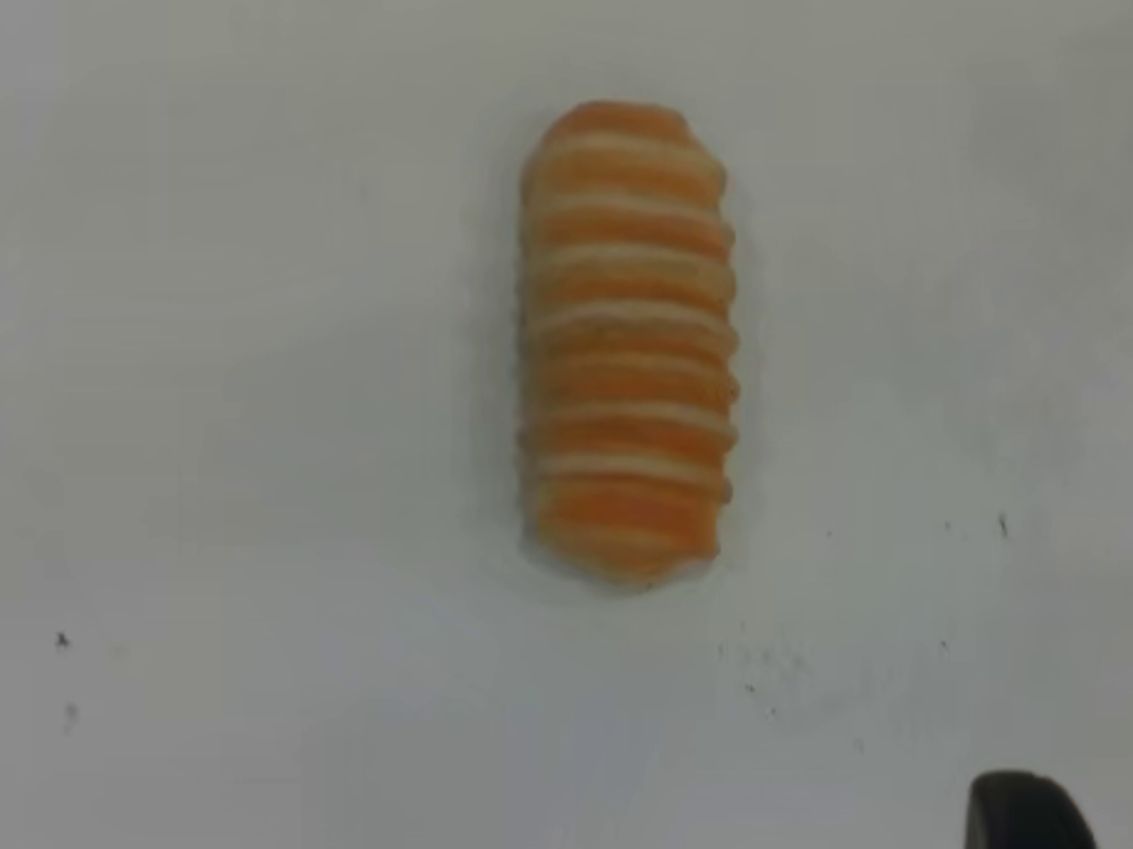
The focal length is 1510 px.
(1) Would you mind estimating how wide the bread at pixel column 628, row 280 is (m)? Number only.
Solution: 0.059
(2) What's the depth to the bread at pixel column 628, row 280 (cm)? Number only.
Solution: 40.1
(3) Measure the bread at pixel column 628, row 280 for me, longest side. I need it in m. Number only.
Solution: 0.135
